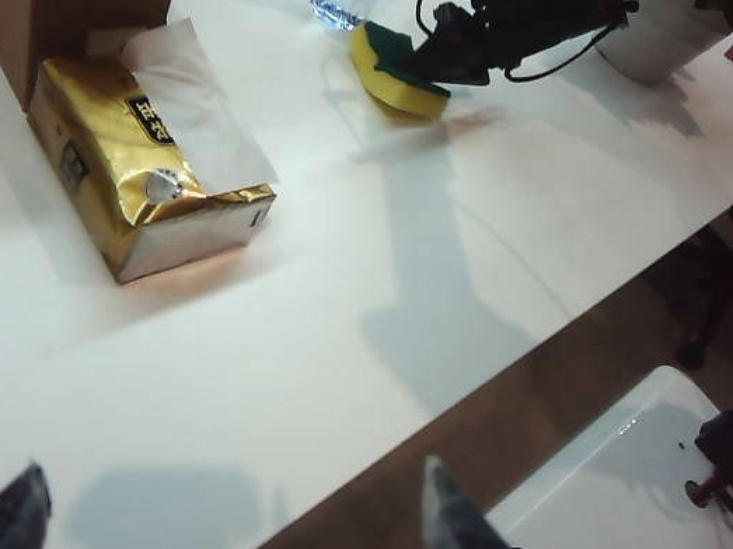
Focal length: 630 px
Estimate how far the tissue pack at (149, 216) sits to the left or right of the gripper tips.
Answer: 2.9 inches to the left
What's the forward offset of the tissue pack at (149, 216) from the fingertips along the tool axis?
Answer: 9.6 inches
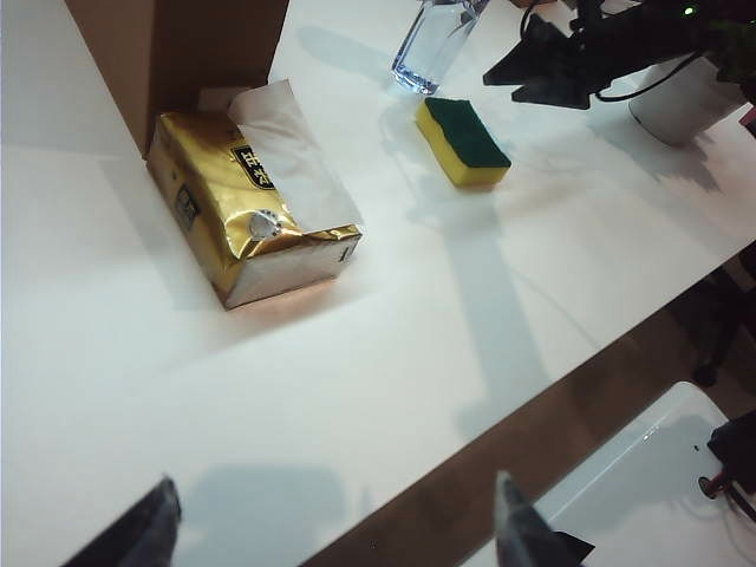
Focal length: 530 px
Estimate how far the tissue pack at (253, 251) sits to the left or right of the gripper tips.
Answer: 3.1 inches to the left
What's the forward offset of the brown cardboard box at (158, 50) from the fingertips along the tool axis?
Answer: 12.2 inches
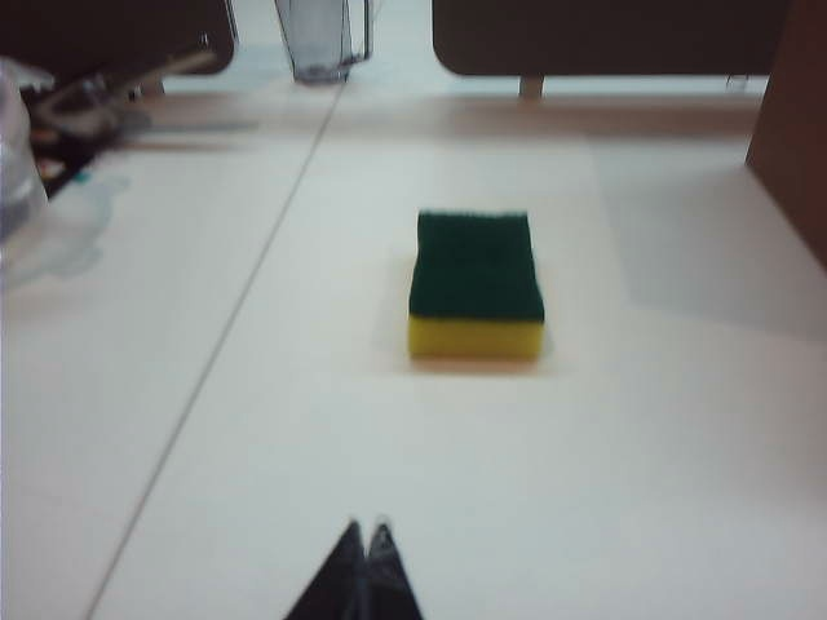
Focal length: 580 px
Estimate how far the sponge at (474, 306) sits to the left or right of the gripper tips.
Answer: 1.3 inches to the right
What's the forward offset of the sponge at (474, 306) from the fingertips along the tool axis?
Answer: 7.9 inches
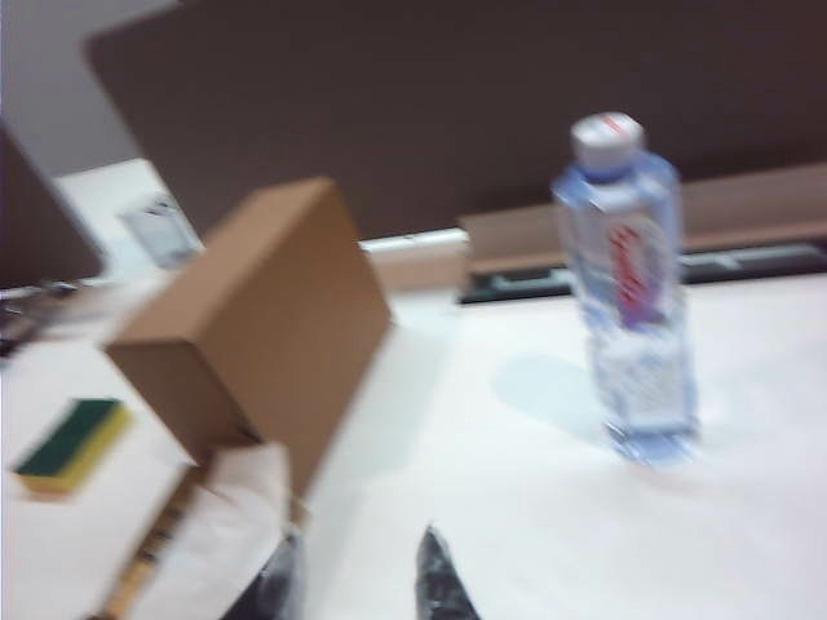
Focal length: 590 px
Estimate how far the brown cardboard box at (256, 345) sits to the left or right of the gripper tips.
Answer: 4.7 inches to the left
What's the forward offset of the brown cardboard box at (256, 345) from the fingertips along the tool axis?
Answer: 11.6 inches
